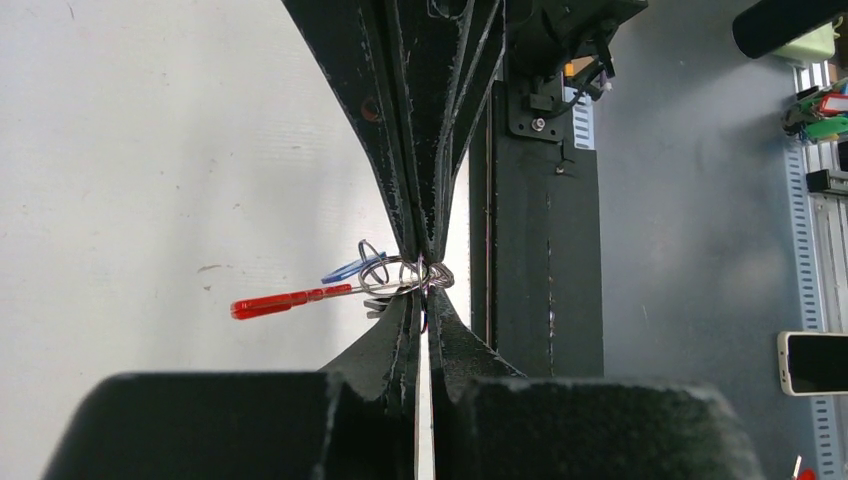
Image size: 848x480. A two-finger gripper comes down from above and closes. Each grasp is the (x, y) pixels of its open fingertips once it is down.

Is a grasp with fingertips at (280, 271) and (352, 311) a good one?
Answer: Yes

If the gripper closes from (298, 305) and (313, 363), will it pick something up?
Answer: No

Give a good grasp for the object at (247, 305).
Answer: [[220, 308], [359, 283]]

